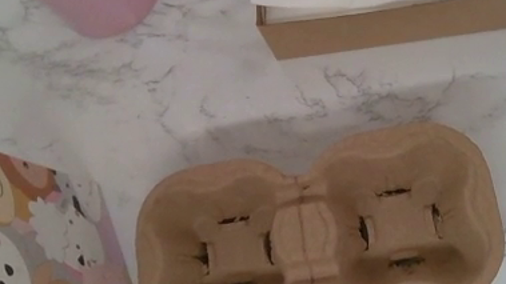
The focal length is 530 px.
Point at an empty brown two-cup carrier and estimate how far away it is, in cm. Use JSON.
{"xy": [319, 231], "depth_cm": 30.1}
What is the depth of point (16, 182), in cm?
33.0
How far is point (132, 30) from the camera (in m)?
0.452
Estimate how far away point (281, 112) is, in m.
0.403
